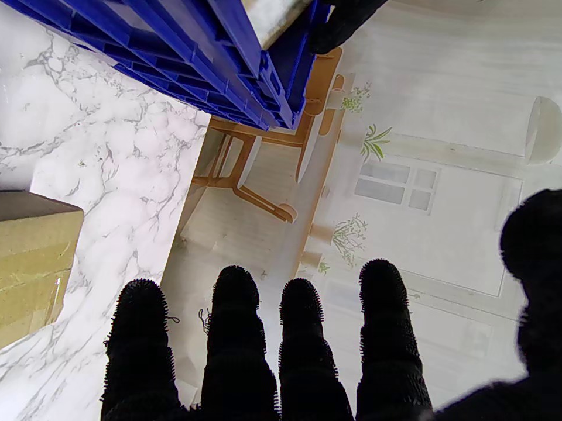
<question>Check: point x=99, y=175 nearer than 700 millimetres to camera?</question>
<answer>yes</answer>
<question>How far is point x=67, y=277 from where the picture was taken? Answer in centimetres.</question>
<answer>about 23.1 centimetres</answer>
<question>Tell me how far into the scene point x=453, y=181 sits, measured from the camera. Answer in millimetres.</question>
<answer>about 587 millimetres</answer>
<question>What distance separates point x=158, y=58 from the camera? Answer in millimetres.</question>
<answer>about 168 millimetres</answer>
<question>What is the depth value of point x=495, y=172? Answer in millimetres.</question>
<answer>about 567 millimetres</answer>
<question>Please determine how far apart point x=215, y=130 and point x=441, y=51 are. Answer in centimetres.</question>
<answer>about 52.9 centimetres</answer>
